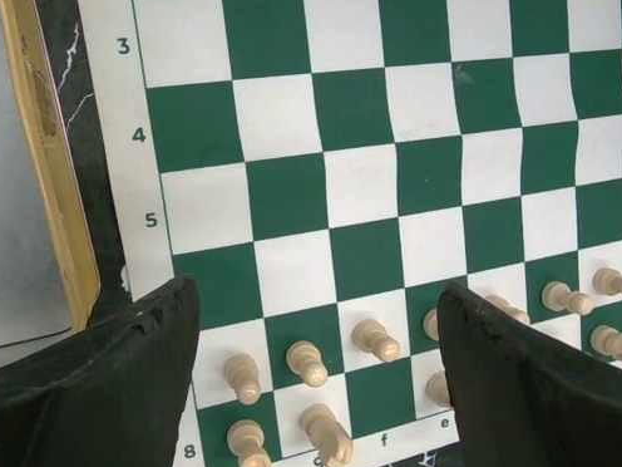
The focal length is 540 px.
The segment joining the surface at (558, 196) and the surface at (500, 59) has a length of 8.3 cm.
Straight-line distance, the surface at (294, 295) to the surface at (573, 441): 19.8 cm.
The straight-line distance between the surface at (413, 29) and the surface at (306, 404) is 19.2 cm.
Of the surface at (306, 404) and the surface at (73, 437), the one sitting further away is the surface at (306, 404).
